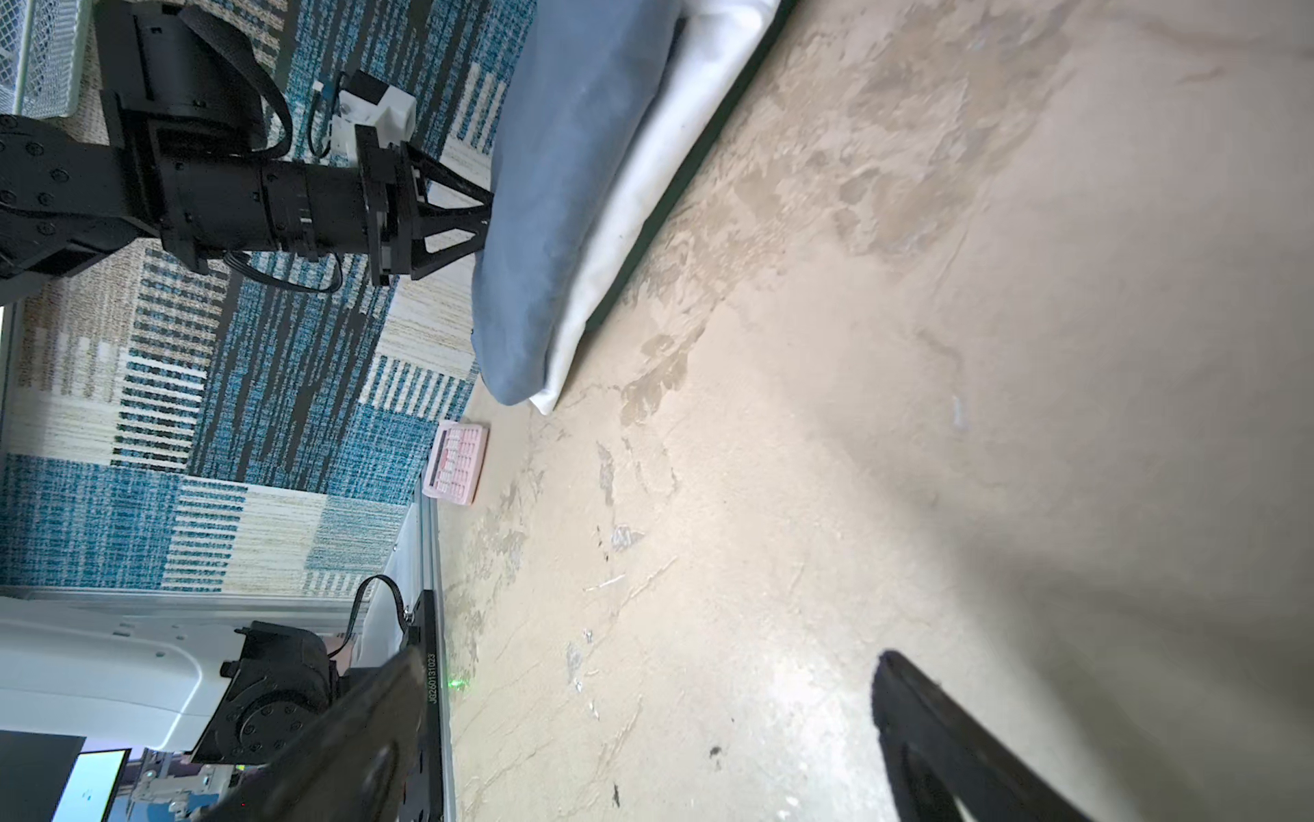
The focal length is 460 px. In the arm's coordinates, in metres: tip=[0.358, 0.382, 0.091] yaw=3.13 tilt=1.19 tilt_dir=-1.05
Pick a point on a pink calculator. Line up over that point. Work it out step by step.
Pink calculator: pixel (456, 463)
Going straight down, the gripper lands at: (839, 661)
Offset right in the picture ≈ -0.390 m
Offset up in the picture ≈ 0.166 m
Picture right, in the arm's axes = (cos(yaw), sin(yaw)) = (cos(3.13), sin(3.13)) = (-1.000, 0.012)
Picture up, in the arm's axes = (-sin(yaw), cos(yaw)) = (-0.012, -1.000)
Move = offset right × picture right + offset up × picture up = -0.390 × (-1.000, 0.012) + 0.166 × (-0.012, -1.000) = (0.388, -0.171) m
Target = tip + move = (0.358, 0.382) + (0.388, -0.171) = (0.746, 0.211) m
Length of the move = √(0.388² + (-0.171)²) = 0.424 m
Lined up before the move (within 0.02 m)? 0.424 ≥ 0.02, so no
